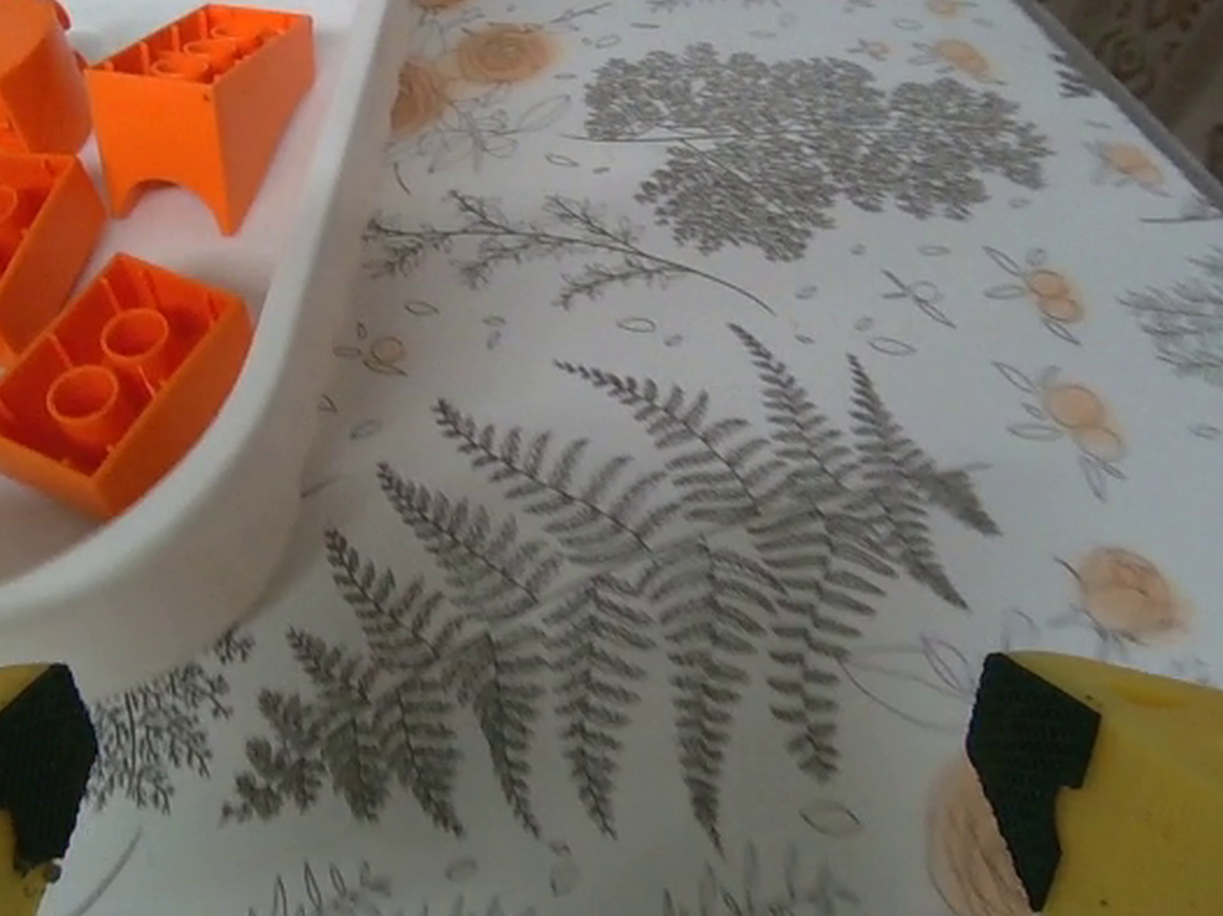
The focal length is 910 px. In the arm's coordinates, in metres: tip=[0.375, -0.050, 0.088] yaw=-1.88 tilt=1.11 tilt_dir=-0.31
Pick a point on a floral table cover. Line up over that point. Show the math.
Floral table cover: pixel (798, 363)
Where the gripper would land: (528, 842)
Gap right in the image ≈ 0.064 m
Gap up in the image ≈ 0.098 m
Image right, in the arm's axes = (cos(yaw), sin(yaw)) = (cos(-1.88), sin(-1.88)) = (-0.304, -0.953)
Image up, in the arm's axes = (-sin(yaw), cos(yaw)) = (0.953, -0.304)
Move = gap right × image right + gap up × image up = 0.064 × (-0.304, -0.953) + 0.098 × (0.953, -0.304) = (0.074, -0.091) m
Target = tip + move = (0.375, -0.050) + (0.074, -0.091) = (0.449, -0.141) m
Length of the move = √(0.074² + (-0.091)²) = 0.117 m
Lined up to begin with (within 0.02 m)? 0.117 ≥ 0.02, so no
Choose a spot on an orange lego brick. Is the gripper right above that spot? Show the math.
Orange lego brick: pixel (126, 380)
Where the gripper would land: (528, 842)
Gap right in the image ≈ -0.078 m
Gap up in the image ≈ 0.078 m
Image right, in the arm's axes = (cos(yaw), sin(yaw)) = (cos(-1.88), sin(-1.88)) = (-0.304, -0.953)
Image up, in the arm's axes = (-sin(yaw), cos(yaw)) = (0.953, -0.304)
Move = gap right × image right + gap up × image up = -0.078 × (-0.304, -0.953) + 0.078 × (0.953, -0.304) = (0.098, 0.051) m
Target = tip + move = (0.375, -0.050) + (0.098, 0.051) = (0.473, 0.001) m
Length of the move = √(0.098² + 0.051²) = 0.110 m
Lined up (within 0.02 m)? 0.110 ≥ 0.02, so no
